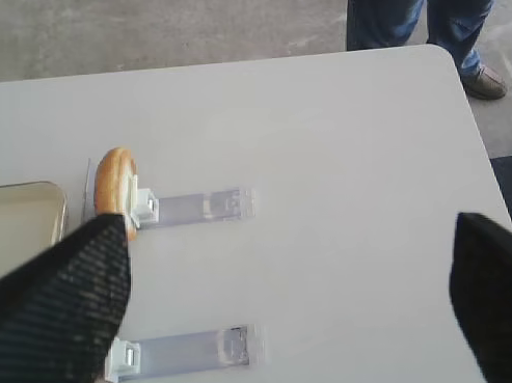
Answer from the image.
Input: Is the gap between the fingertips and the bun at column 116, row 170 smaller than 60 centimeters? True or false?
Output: true
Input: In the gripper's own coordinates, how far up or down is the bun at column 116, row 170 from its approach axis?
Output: down 13.5 centimeters
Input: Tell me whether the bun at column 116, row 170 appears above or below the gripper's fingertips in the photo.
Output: above
